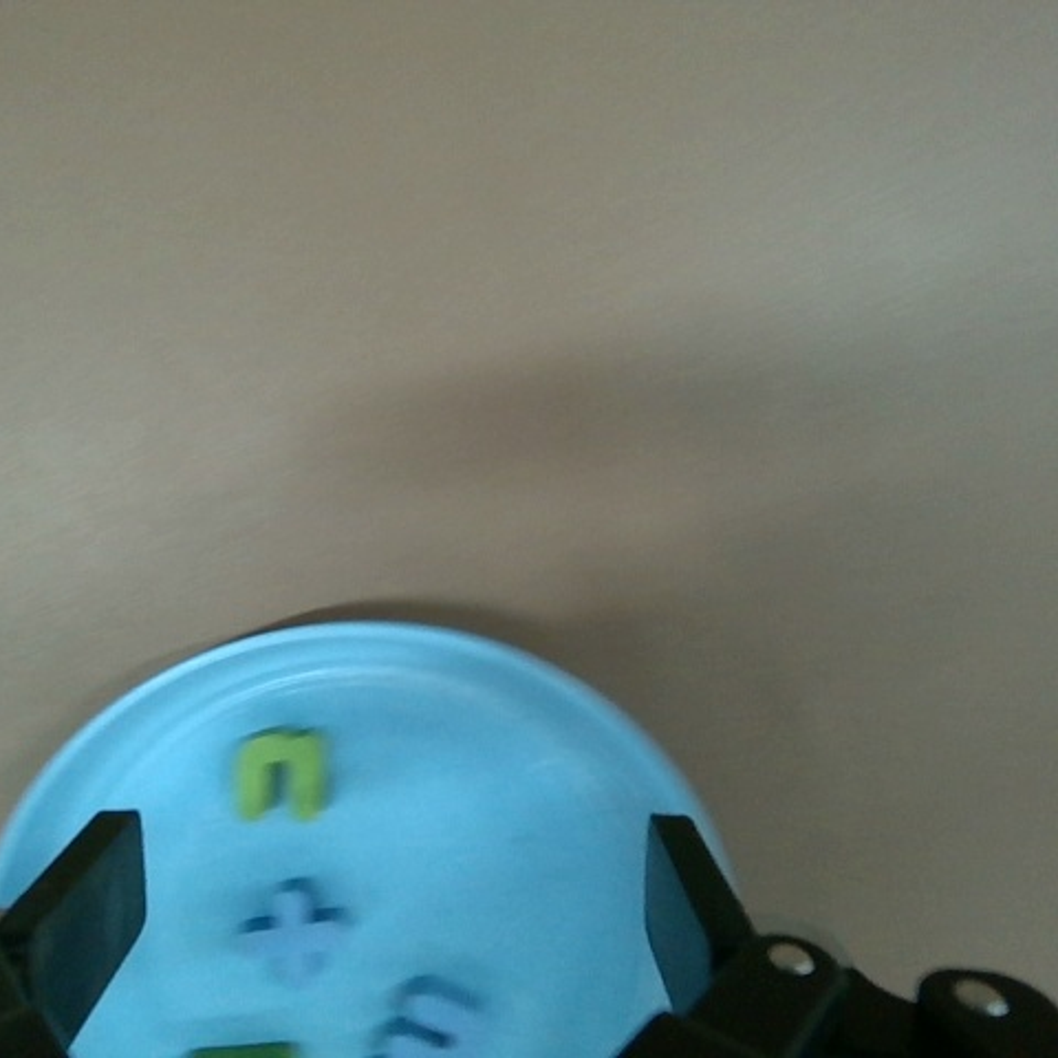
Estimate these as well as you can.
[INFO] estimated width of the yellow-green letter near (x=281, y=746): 26 millimetres.
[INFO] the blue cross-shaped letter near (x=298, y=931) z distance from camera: 238 millimetres.
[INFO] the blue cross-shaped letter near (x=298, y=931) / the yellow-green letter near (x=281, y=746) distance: 55 millimetres.
